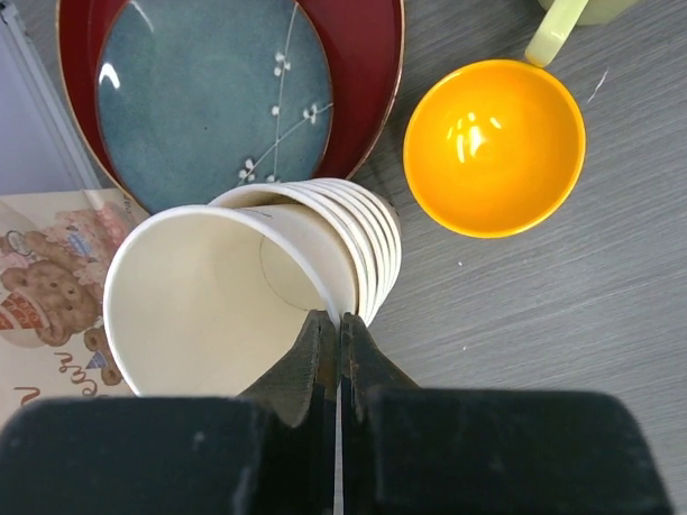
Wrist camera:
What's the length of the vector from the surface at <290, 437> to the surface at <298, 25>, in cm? 34.3 centimeters
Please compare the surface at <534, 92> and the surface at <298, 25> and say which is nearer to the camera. The surface at <534, 92>
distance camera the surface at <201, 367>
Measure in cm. 18.3 centimeters
